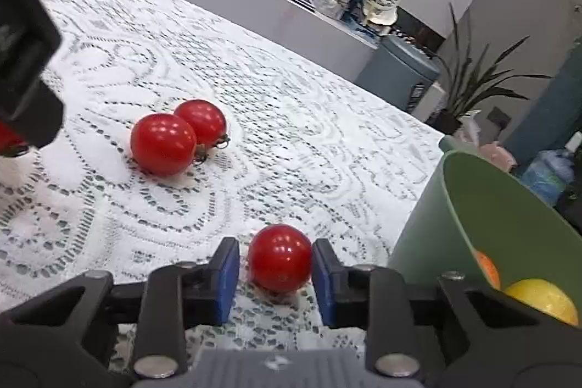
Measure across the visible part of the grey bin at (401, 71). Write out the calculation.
Real span ≈ 23.2 cm
Opposite edges: (372, 56), (425, 90)
Span in pixels = sqrt((425 - 372)^2 + (90 - 56)^2) = 63 px
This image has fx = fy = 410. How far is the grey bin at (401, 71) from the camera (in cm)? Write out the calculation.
Depth = focal length * real span / span in pixels = 410 * 23.2 / 63 = 151.0 cm
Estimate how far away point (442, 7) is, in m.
1.765
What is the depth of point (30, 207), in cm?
14.2
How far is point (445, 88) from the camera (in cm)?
190.5
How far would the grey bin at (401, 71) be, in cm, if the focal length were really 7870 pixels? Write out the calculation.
Depth = focal length * real span / span in pixels = 7870 * 23.2 / 63 = 2898.2 cm
